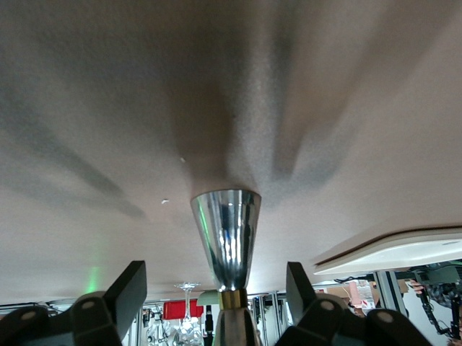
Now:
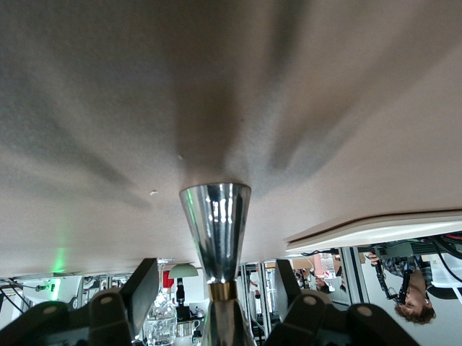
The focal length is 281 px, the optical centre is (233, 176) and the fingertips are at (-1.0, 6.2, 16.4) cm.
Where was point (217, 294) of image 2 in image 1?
[227, 302]
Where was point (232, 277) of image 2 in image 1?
[243, 286]
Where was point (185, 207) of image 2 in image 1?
[196, 216]
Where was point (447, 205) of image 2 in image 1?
out of view
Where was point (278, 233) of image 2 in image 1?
[302, 253]
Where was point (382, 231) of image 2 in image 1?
[416, 250]
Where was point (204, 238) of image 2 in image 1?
[214, 245]
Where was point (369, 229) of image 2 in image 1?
[398, 245]
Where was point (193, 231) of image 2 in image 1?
[203, 240]
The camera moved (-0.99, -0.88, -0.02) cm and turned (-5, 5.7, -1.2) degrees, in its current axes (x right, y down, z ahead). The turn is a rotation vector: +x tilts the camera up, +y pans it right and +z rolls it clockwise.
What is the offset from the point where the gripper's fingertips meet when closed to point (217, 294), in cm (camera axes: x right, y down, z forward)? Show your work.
Same point in image 1: (227, 302)
Lens distortion: small
With the camera's turn undone = (227, 302) rotated by (5, -5.7, 1.2) degrees = (197, 274)
Parallax in x = 197 - 217 = -20 px
Pixels from centre = 197 - 233 = -36 px
Depth = (focal length × move right - pixels from centre × move ahead) / parallax = (281 × (-0.99) - (-36) × (-0.02)) / (-20) = (-278.19 - 0.72) / (-20) = -278.91 / (-20) = 13.9 cm
Right of the camera = (x - centre x) × depth / focal length = (217 - 233) × 13.9 / 281 = -0.8 cm
Down from the camera = (y - centre y) × depth / focal length = (294 - 176) × 13.9 / 281 = 5.8 cm
From the fingertips = (right, down, depth) - fingertips = (-0.8, 5.8, 13.9) - (-1.0, 6.2, 16.4) = (0.2, -0.4, -2.5) cm
If I closed now, would that point be between the fingertips? yes
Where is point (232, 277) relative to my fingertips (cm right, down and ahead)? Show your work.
Same point in image 1: (243, 286)
Lens distortion: small
With the camera's turn undone = (243, 286) rotated by (5, -5.7, 1.2) degrees = (213, 259)
Parallax in x = 213 - 232 = -19 px
Pixels from centre = 213 - 233 = -20 px
Depth = (focal length × move right - pixels from centre × move ahead) / parallax = (281 × (-0.99) - (-20) × (-0.02)) / (-19) = (-278.19 - 0.4) / (-19) = -278.59 / (-19) = 14.7 cm
Right of the camera = (x - centre x) × depth / focal length = (232 - 233) × 14.7 / 281 = -0.1 cm
Down from the camera = (y - centre y) × depth / focal length = (277 - 176) × 14.7 / 281 = 5.3 cm
From the fingertips = (right, down, depth) - fingertips = (-0.1, 5.3, 14.7) - (-1.0, 6.2, 16.4) = (0.9, -0.9, -1.7) cm
If I closed now, would that point be between the fingertips? maybe
